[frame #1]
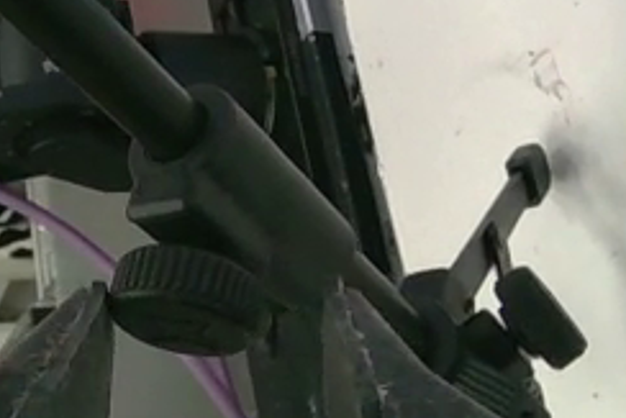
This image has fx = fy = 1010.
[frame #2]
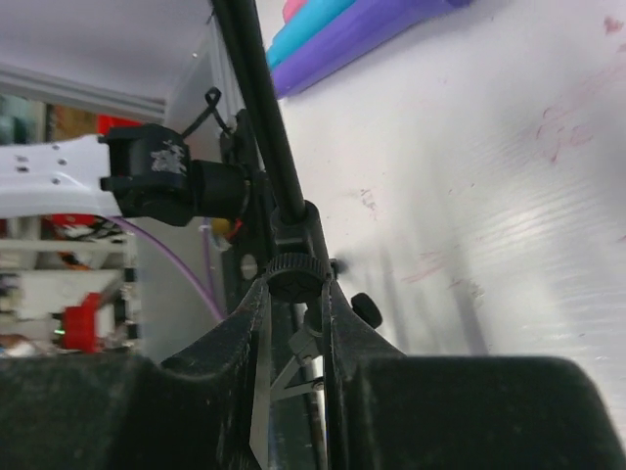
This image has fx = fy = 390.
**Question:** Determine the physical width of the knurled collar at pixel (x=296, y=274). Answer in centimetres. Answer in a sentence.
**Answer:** I'd say 2.0 centimetres.

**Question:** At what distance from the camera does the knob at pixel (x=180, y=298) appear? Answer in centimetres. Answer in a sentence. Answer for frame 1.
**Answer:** It's 13.8 centimetres away.

